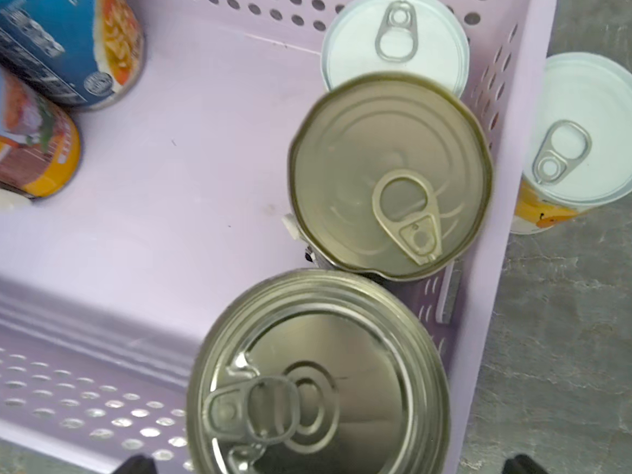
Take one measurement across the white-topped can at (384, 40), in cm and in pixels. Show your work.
Actual span ≈ 7.2 cm
Edge pixels: (325, 37), (468, 45)
Span in pixels = √((468 − 325)² + (45 − 37)²) = 143 px
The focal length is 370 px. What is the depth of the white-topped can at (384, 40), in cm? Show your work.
Depth = focal length × actual span ÷ span in pixels = 370 × 7.2 ÷ 143 = 18.6 cm
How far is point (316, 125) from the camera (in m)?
0.14
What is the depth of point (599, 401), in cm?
22.4
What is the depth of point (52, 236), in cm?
24.3
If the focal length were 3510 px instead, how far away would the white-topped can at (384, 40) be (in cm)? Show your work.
Depth = focal length × actual span ÷ span in pixels = 3510 × 7.2 ÷ 143 = 176.7 cm
